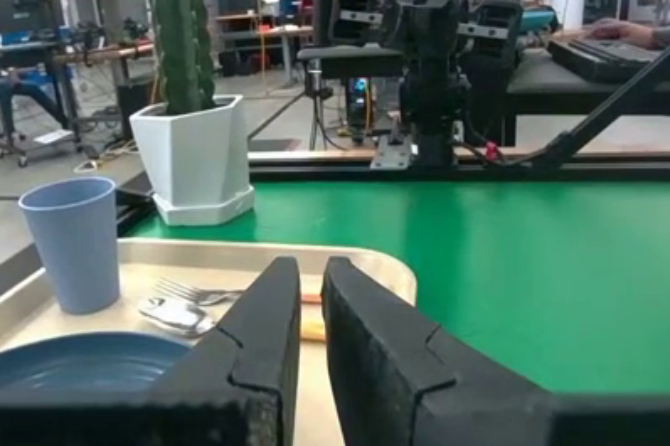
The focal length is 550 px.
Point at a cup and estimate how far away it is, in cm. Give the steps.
Position in the image: (76, 243)
Edges: (66, 181), (72, 314)
Apparent span = √((72 - 66)² + (314 - 181)²) = 133 px
Real span ≈ 12.3 cm
Distance from the camera = focal length × real span / apparent span = 550 × 12.3 / 133 = 50.9 cm
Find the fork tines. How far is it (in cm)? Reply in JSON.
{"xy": [191, 292], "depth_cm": 47.8}
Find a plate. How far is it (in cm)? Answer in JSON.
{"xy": [81, 366], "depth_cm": 38.5}
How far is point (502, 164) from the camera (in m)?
0.776
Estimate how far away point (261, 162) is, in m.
0.913
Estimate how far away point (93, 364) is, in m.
0.385
